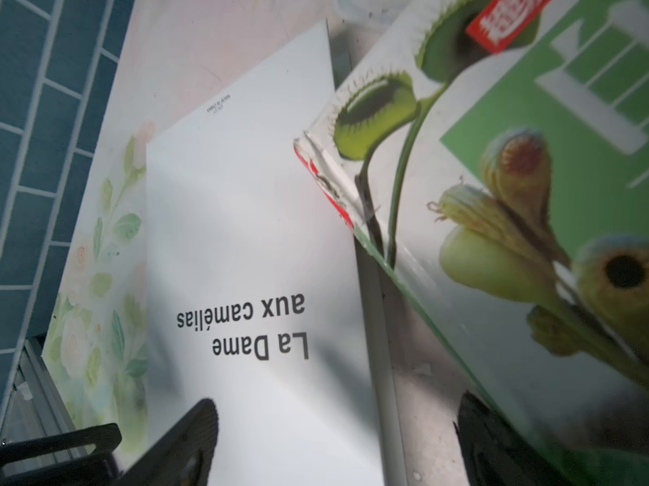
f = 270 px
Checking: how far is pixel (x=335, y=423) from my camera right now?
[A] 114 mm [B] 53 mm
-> A
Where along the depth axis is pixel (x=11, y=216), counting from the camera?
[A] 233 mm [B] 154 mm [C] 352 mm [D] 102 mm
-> C
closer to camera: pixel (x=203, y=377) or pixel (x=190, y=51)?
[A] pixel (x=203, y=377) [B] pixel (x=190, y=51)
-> A
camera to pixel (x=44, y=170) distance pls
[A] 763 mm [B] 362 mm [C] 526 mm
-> B
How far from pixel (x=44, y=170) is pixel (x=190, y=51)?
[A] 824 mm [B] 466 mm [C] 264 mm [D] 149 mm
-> C
